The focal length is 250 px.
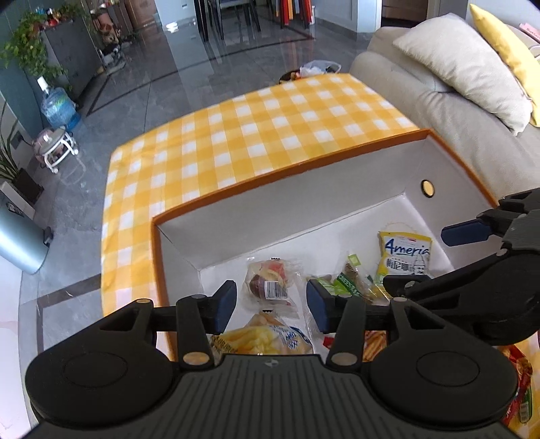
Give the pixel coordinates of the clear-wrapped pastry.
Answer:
[268,284]

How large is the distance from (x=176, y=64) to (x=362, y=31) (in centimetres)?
165.5

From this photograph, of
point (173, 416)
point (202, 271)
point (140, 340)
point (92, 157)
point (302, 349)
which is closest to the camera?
point (173, 416)

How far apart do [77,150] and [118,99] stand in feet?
2.012

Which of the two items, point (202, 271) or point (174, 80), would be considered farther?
point (174, 80)

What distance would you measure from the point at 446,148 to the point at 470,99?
1.495 feet

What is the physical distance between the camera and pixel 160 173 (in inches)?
15.26

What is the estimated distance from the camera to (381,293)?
8.75 inches

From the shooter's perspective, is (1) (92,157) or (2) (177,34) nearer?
(1) (92,157)

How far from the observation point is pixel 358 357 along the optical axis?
0.061 metres

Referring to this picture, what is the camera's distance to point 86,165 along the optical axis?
3.750ft

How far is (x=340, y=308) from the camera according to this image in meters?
0.102

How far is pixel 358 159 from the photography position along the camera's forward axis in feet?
0.736

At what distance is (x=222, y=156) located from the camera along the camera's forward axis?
0.387 metres

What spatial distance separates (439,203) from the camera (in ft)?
0.823

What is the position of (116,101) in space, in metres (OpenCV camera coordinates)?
(-1.254, -1.009, 1.570)

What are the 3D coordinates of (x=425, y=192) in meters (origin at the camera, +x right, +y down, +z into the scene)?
(0.190, -0.041, 0.269)

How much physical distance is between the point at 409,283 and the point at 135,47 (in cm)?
426.2
